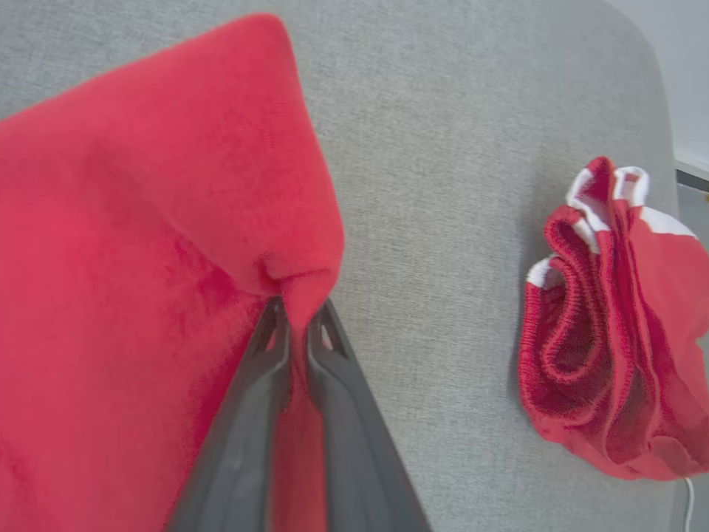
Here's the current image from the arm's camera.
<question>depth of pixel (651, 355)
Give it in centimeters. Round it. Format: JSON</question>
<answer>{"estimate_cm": 18}</answer>
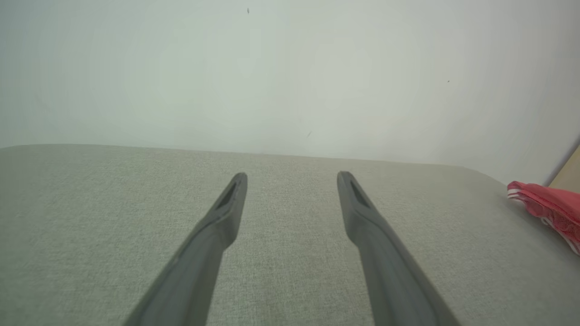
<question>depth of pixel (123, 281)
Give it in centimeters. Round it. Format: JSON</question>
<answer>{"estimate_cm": 16}</answer>
